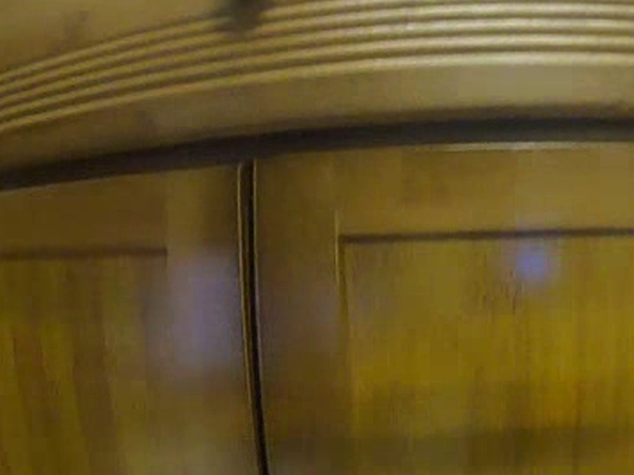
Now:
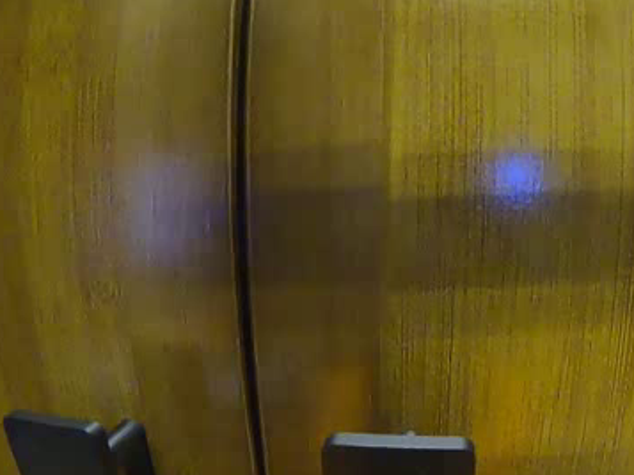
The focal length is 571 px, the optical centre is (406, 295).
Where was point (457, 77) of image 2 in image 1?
[389, 410]
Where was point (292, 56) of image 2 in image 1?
[290, 394]
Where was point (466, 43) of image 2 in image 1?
[394, 389]
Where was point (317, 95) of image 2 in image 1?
[307, 419]
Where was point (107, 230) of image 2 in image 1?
out of view
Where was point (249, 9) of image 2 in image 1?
[261, 360]
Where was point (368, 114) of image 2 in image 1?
[337, 432]
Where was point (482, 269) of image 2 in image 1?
out of view
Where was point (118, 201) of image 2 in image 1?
[192, 463]
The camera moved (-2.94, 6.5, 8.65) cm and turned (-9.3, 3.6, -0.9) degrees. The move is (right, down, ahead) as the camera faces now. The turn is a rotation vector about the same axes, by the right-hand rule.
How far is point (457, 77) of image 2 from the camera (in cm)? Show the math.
Match in image 1: (389, 410)
Lens distortion: too large to triangulate
Depth ≈ 11.2 cm
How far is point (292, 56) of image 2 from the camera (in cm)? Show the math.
Match in image 1: (290, 394)
Lens distortion: too large to triangulate
Depth ≈ 11.1 cm
